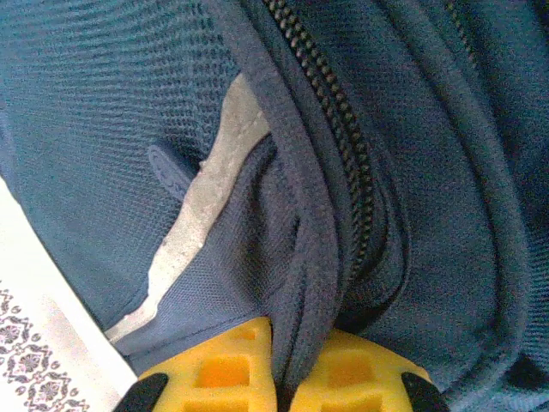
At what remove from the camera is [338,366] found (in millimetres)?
69

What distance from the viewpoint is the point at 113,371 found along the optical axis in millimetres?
556

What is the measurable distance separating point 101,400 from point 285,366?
2.351ft

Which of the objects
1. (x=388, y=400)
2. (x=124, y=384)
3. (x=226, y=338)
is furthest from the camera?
(x=124, y=384)

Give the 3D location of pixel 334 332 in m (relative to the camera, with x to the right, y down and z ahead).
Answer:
(0.014, 0.029, 0.081)

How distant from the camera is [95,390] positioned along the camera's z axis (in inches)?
24.22

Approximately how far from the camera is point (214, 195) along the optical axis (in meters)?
0.090

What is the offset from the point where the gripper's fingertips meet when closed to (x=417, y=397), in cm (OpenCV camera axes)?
(2.4, -0.3, -3.7)

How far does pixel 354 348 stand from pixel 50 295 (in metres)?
0.664

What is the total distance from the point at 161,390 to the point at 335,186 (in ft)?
0.166

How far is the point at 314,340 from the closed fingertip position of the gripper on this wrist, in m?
0.029

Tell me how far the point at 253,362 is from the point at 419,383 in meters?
0.032

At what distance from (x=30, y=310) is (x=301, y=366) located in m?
0.694

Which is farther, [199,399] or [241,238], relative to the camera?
[241,238]

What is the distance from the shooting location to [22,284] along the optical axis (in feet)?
1.937

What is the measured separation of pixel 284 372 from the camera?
2.65 inches

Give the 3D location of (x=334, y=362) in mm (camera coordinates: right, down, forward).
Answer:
(13, 32, 70)

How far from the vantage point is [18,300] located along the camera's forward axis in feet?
1.905

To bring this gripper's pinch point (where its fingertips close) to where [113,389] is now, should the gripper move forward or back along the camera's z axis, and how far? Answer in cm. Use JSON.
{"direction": "forward", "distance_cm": 52.5}

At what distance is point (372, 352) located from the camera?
0.234ft

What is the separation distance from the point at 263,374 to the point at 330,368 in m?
0.014

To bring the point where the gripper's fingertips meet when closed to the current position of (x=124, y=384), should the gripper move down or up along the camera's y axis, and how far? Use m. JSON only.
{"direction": "down", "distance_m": 0.254}

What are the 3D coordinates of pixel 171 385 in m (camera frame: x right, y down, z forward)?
(-0.018, 0.031, 0.060)

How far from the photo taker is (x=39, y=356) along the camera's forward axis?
1.893ft

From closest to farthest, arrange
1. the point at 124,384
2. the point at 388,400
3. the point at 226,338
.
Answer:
the point at 388,400, the point at 226,338, the point at 124,384
